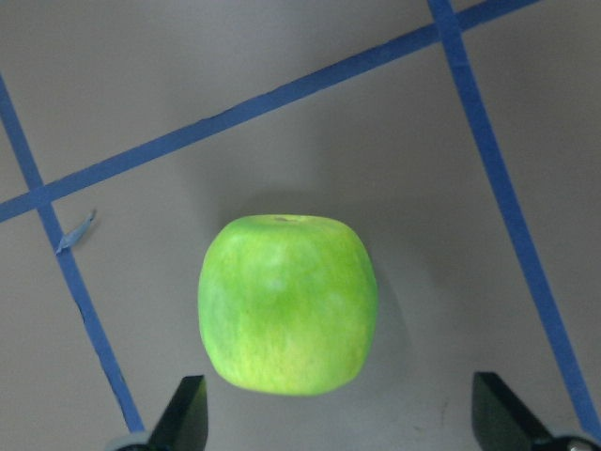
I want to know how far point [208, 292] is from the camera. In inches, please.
7.0 inches
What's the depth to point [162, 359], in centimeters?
24.8 centimeters
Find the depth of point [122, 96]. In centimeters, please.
23.4 centimeters
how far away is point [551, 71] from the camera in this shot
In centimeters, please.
21.5 centimeters
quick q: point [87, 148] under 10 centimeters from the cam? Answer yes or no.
no
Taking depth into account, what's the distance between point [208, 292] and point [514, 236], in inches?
6.2 inches
